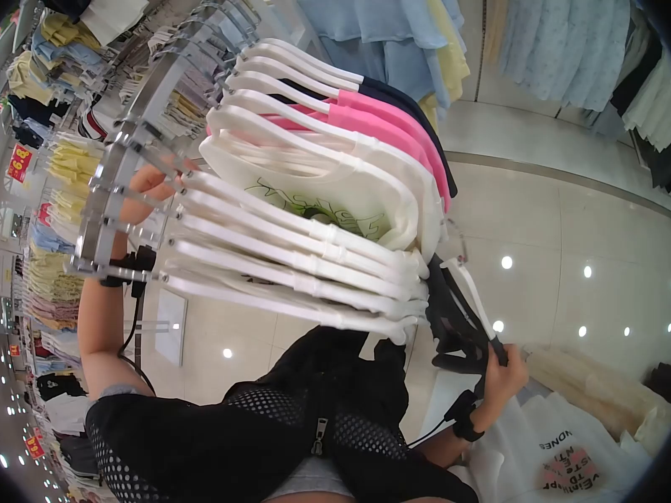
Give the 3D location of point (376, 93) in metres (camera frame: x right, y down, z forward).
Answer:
(0.054, -0.199, 0.278)

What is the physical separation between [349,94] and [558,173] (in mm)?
2064

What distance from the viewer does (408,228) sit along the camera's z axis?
36.0cm

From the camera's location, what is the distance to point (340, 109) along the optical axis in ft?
0.87

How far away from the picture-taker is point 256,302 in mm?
237

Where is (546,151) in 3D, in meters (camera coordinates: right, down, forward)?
(1.535, -0.695, 1.275)

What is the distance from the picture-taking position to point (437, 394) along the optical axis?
3.679ft

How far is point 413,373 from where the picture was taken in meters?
1.25

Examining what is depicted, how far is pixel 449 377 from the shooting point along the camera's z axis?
3.573 ft

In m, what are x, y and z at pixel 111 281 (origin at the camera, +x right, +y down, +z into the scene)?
(-0.274, 0.040, 0.225)

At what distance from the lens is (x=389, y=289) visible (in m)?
0.28

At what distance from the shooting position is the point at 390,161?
0.889ft

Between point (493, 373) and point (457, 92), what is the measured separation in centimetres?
46.3

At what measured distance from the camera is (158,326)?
190.5cm

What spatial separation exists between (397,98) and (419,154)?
8.0 centimetres
